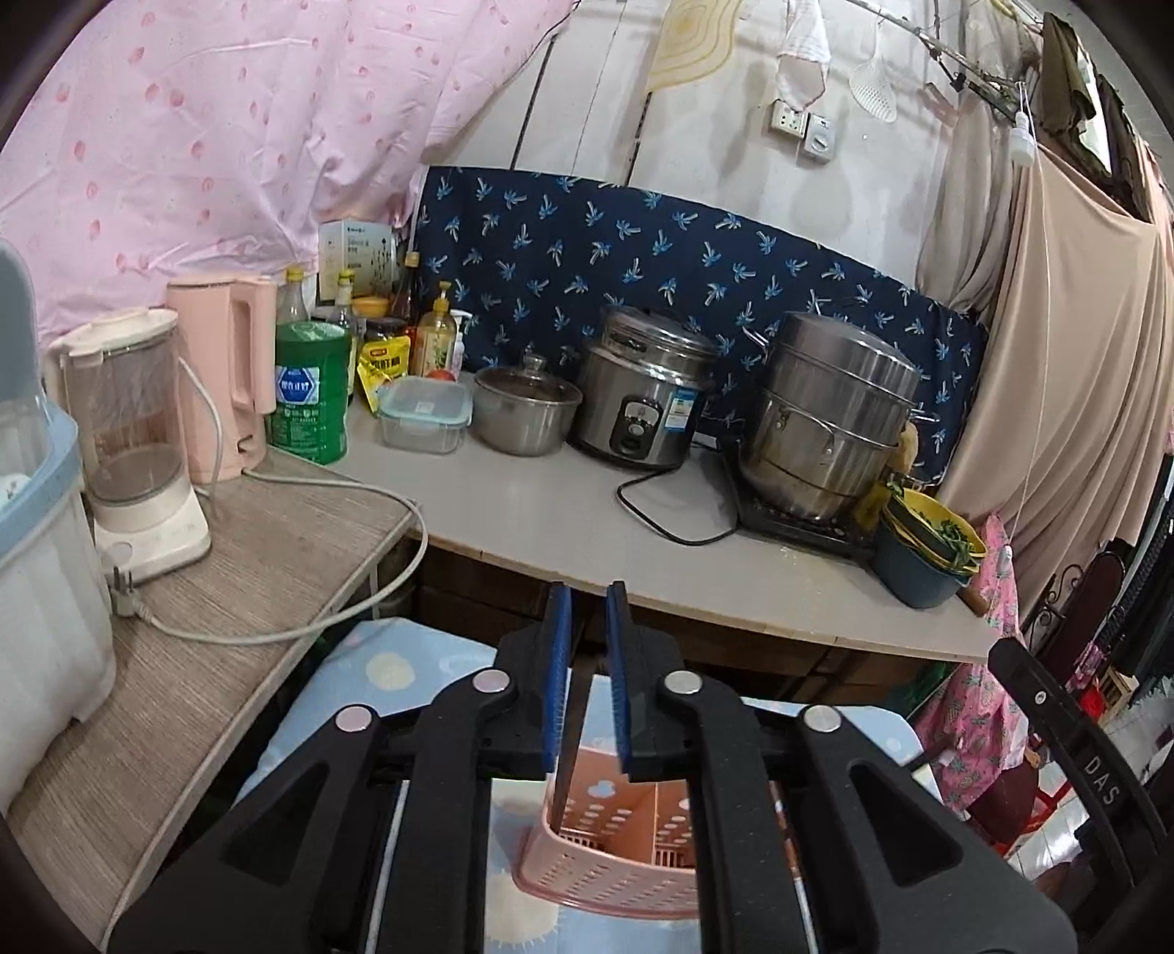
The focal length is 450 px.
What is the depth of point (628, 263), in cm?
89.9
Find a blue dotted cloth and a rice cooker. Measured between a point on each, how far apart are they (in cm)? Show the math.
Blue dotted cloth: at (393, 664), depth ≈ 37.3 cm
Rice cooker: at (646, 379), depth ≈ 72.3 cm
Difference across the image ≈ 43.7 cm
Depth difference = 72.3 - 37.3 = 35.0 cm
Straight-line distance = √(difference across the image² + depth difference²) = √(43.7² + 35.0²) = 56.0 cm
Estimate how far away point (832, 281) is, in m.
0.84
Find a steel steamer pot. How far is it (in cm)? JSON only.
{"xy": [833, 409], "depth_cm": 61.0}
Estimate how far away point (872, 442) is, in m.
0.62
